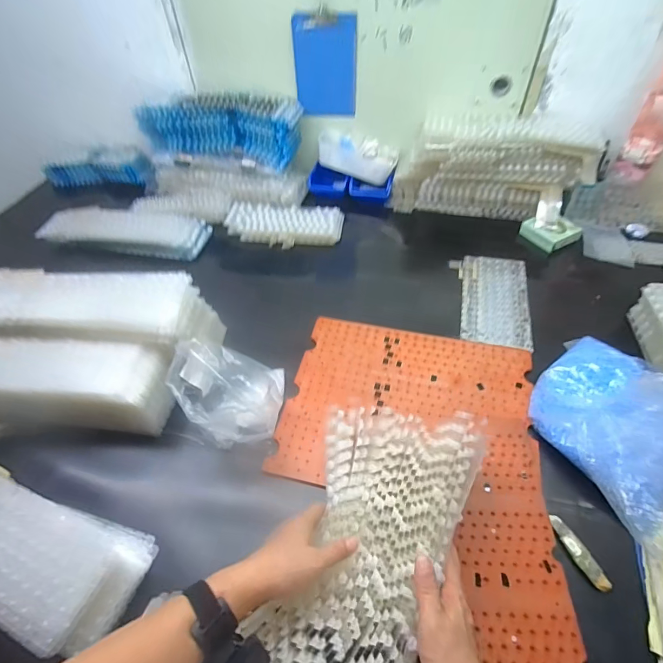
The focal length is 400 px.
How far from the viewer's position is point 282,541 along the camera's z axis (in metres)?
0.427

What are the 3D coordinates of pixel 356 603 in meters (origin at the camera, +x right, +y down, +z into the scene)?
(0.027, 0.290, 0.422)

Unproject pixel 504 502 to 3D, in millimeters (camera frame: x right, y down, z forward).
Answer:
(259, 257, 593)

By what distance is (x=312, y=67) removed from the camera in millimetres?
1024

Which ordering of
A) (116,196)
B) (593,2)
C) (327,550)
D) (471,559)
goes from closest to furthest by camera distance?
(327,550) → (471,559) → (593,2) → (116,196)

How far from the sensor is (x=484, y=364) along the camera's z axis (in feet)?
2.511

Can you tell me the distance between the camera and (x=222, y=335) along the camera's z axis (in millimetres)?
844

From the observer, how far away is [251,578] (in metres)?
0.387

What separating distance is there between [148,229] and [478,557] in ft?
3.575

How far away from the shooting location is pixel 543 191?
1002mm

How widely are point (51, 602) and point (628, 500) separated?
0.747 m

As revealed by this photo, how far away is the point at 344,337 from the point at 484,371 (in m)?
0.284

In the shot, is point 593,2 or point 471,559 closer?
point 471,559

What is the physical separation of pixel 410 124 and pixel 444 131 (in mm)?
139

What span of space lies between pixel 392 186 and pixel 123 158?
941 millimetres

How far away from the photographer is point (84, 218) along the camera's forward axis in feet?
3.815

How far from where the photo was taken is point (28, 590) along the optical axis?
48.6 centimetres

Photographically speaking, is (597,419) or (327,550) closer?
(327,550)

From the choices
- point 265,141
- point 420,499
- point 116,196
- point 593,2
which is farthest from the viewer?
point 116,196

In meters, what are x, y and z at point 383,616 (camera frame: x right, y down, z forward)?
(0.054, 0.298, 0.414)

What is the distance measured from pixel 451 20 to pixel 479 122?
0.736ft

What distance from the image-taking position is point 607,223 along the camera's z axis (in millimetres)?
1039

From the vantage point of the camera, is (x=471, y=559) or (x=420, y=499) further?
(x=471, y=559)
